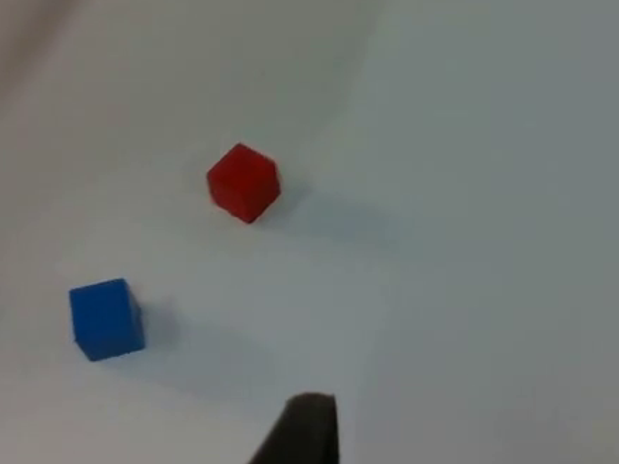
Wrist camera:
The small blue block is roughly 3.3 cm across.
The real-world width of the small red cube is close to 4.0 cm.
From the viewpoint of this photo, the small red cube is 47.8 cm away.
